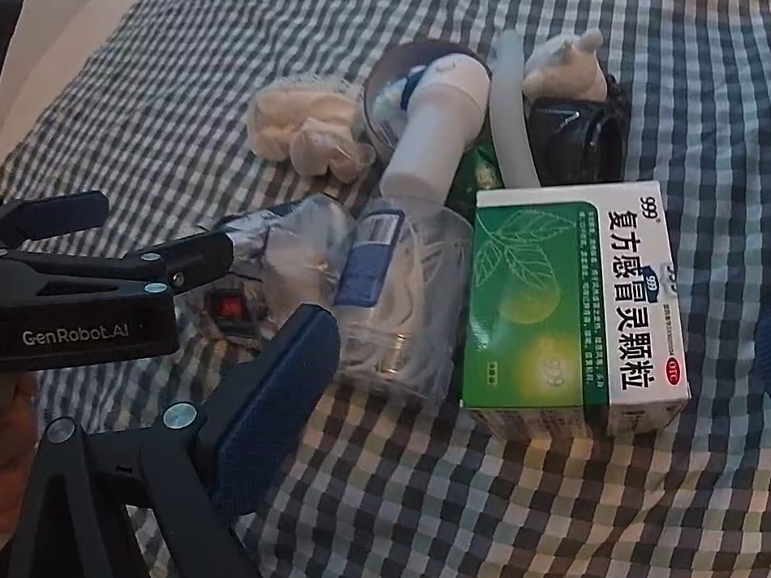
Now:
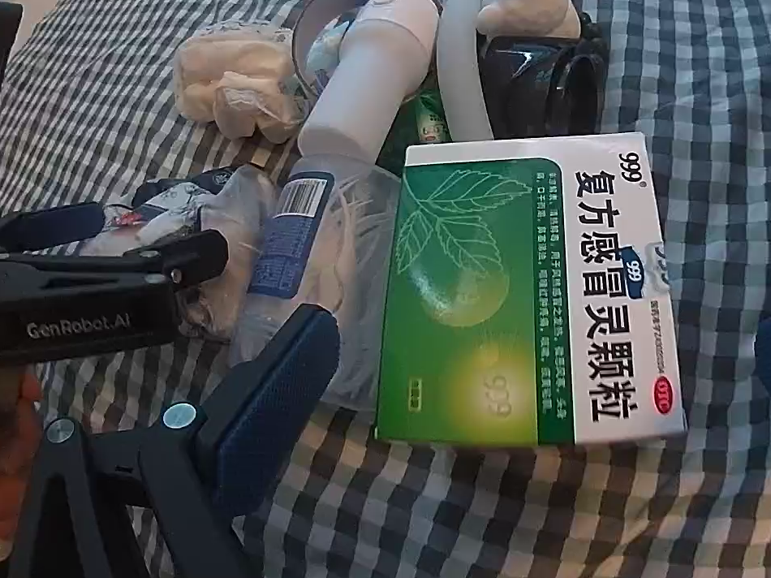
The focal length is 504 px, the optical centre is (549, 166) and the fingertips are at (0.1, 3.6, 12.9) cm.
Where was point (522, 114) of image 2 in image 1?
[561, 164]
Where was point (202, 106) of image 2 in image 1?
[277, 147]
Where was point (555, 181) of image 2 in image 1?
[593, 218]
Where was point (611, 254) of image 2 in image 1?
[635, 271]
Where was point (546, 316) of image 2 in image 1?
[588, 315]
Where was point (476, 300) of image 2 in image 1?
[537, 305]
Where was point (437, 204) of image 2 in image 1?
[505, 235]
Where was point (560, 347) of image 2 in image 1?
[598, 337]
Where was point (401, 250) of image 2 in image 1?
[478, 270]
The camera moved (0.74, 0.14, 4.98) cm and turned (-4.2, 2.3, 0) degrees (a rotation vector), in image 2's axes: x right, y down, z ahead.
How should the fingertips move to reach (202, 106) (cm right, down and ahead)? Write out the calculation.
Match in image 1: (277, 147)
Lens distortion: too large to triangulate
Depth ≈ 23.3 cm
Right of the camera ≈ -19.5 cm
Down from the camera ≈ -3.3 cm
From the fingertips = (right, down, depth) - fingertips = (-19.5, -3.3, 23.3) - (0.1, 3.6, 12.9) = (-19.6, -6.9, 10.4) cm
Between the fingers? no
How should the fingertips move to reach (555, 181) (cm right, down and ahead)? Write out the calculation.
Match in image 1: (593, 218)
Lens distortion: small
With the camera's turn undone = (593, 218) rotated by (4.2, -2.3, 0) degrees = (573, 181)
Parallax in x = 573 - 555 = 18 px
Pixels from centre = 573 - 549 = 24 px
Depth = (focal length × move right - pixels from centre × move ahead) / parallax = (504 × 0.74 - 24 × 4.98) / 18 = (372.96 - 119.52) / 18 = 253.44 / 18 = 14.1 cm
Right of the camera = (x - centre x) × depth / focal length = (555 - 549) × 14.1 / 504 = 0.2 cm
Down from the camera = (y - centre y) × depth / focal length = (181 - 166) × 14.1 / 504 = 0.4 cm
From the fingertips = (right, down, depth) - fingertips = (0.2, 0.4, 14.1) - (0.1, 3.6, 12.9) = (0.1, -3.2, 1.2) cm
Between the fingers? no
